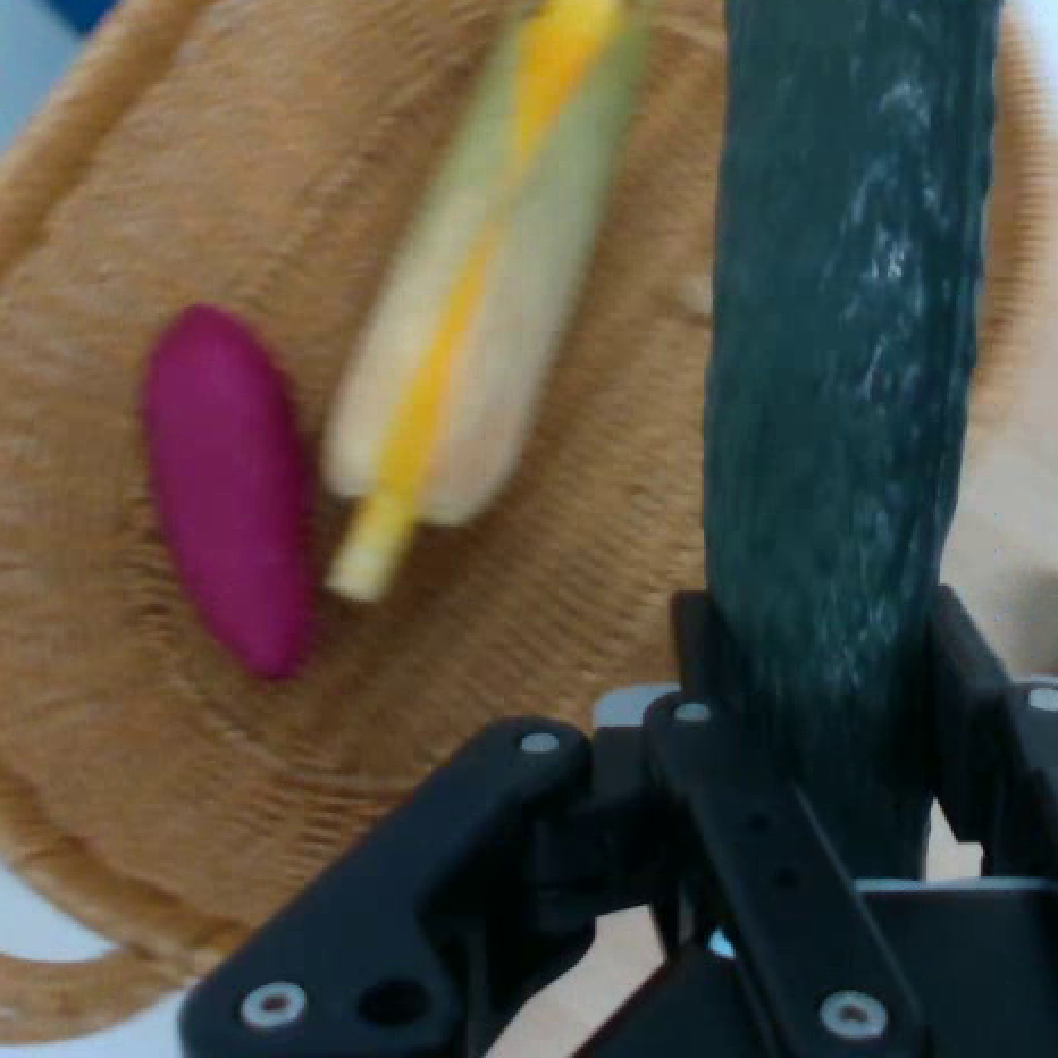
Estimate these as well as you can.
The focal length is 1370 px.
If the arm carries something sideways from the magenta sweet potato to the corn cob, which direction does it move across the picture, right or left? right
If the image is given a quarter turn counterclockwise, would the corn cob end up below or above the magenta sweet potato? above
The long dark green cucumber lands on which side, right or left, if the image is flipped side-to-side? left
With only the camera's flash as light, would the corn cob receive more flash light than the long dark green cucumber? no
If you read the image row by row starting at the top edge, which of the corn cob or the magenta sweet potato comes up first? the corn cob
